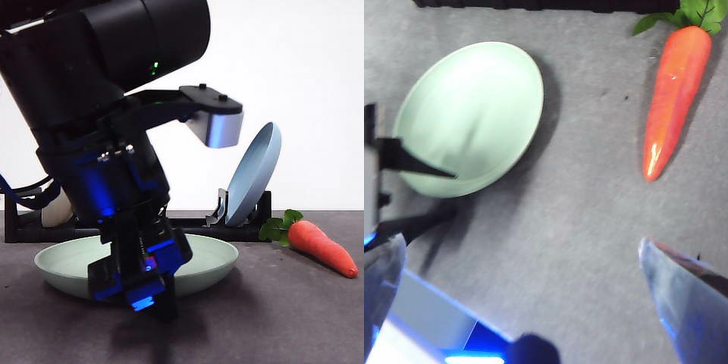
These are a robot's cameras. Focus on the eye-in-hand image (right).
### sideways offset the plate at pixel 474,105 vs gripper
Left by 6.2 cm

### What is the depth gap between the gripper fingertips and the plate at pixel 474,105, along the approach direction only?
31.6 cm

